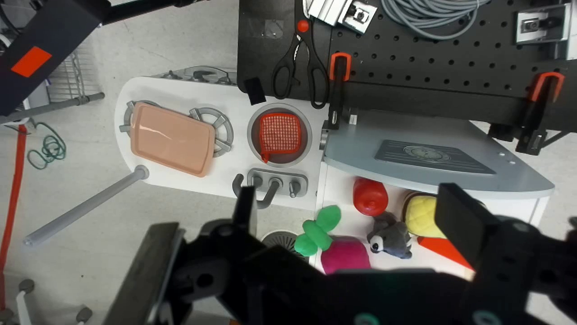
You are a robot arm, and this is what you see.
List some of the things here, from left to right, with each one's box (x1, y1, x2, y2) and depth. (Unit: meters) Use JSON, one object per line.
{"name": "green cord", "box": [27, 122, 66, 170], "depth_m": 1.533}
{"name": "pink plastic tray", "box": [130, 102, 215, 177], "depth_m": 0.856}
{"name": "black scissors", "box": [272, 0, 329, 109], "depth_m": 0.469}
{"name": "green plush toy", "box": [294, 205, 341, 256], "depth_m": 0.429}
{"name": "magenta plush toy", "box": [321, 237, 371, 274], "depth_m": 0.412}
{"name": "black orange clamp", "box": [327, 52, 352, 130], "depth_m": 0.471}
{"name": "gray plush toy", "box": [367, 212, 412, 259], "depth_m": 0.375}
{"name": "yellow quilted mitt", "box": [403, 193, 446, 238], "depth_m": 0.363}
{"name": "black orange clamp", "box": [516, 72, 565, 155], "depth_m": 0.427}

